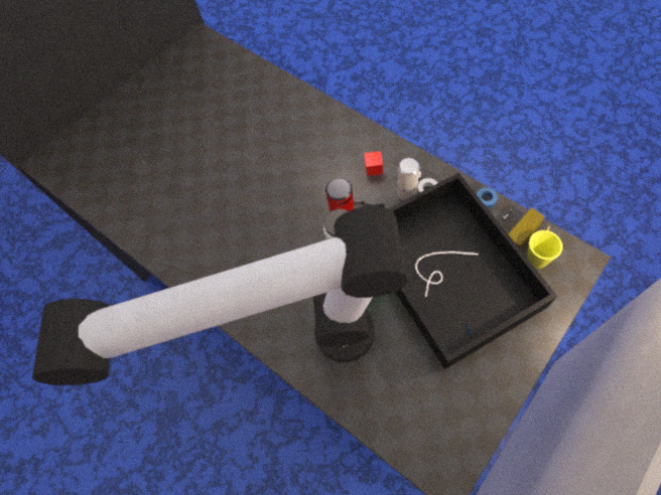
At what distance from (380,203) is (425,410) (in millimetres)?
544

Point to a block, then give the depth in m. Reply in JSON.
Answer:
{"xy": [526, 227], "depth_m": 1.213}

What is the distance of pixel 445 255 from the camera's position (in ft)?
4.13

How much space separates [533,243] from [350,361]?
53.9cm

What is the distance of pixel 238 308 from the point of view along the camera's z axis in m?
0.81

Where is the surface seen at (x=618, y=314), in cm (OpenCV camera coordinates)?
(82.5, 19.3, 136.9)

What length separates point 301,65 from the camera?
2.79 metres

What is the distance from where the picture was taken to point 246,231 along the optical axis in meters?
1.35

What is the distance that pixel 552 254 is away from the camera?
3.918 feet

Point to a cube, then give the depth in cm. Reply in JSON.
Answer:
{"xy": [373, 163], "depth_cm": 135.5}

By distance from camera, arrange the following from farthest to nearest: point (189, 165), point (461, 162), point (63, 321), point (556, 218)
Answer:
point (461, 162) → point (556, 218) → point (189, 165) → point (63, 321)

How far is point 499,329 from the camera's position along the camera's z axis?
1086mm

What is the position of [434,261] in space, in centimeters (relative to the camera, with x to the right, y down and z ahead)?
(26.6, 3.5, 125.4)

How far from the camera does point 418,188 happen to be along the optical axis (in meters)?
1.34

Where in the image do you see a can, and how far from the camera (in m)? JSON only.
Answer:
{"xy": [407, 178], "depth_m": 1.240}

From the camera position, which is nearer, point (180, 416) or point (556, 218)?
point (180, 416)

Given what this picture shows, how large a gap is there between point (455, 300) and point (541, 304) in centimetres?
20.0

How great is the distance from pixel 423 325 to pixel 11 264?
2.08 meters

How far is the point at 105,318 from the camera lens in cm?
83.4

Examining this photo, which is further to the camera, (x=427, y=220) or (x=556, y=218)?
(x=556, y=218)
